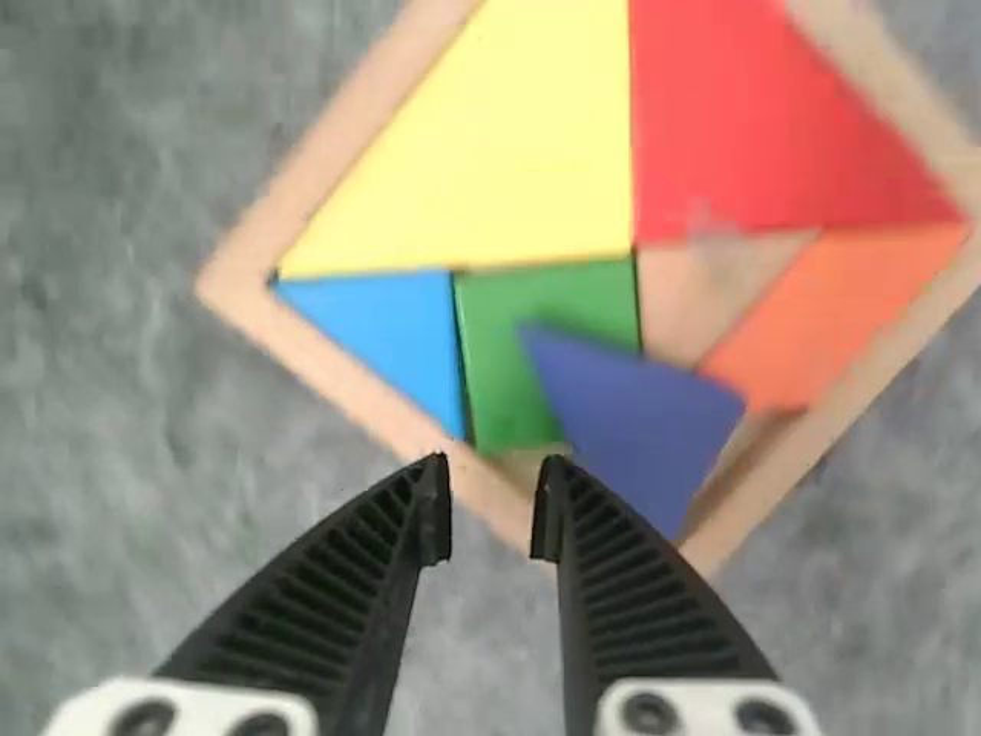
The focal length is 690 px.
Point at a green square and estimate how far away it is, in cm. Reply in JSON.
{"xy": [498, 370], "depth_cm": 13.9}
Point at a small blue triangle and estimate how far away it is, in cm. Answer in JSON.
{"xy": [385, 322], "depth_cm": 13.6}
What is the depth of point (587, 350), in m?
0.136
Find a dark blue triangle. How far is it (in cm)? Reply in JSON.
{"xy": [636, 422], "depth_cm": 14.1}
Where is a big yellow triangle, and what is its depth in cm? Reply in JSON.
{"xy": [491, 154], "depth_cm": 13.1}
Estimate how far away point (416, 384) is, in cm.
13.9
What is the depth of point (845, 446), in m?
0.161
